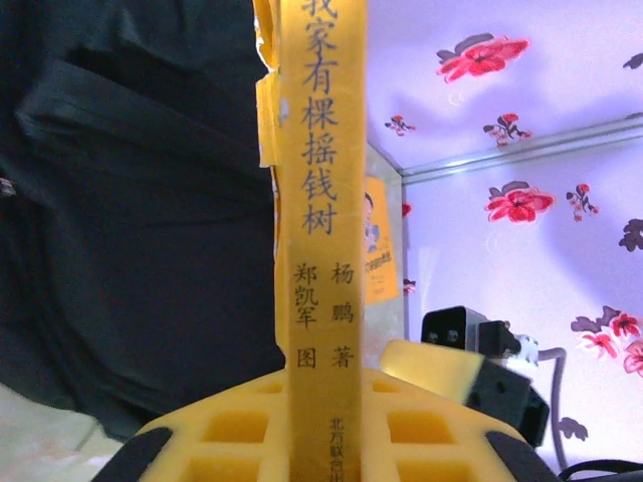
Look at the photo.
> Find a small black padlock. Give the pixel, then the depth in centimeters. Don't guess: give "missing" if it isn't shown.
missing
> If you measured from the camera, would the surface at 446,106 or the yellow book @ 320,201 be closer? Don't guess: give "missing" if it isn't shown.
yellow book @ 320,201
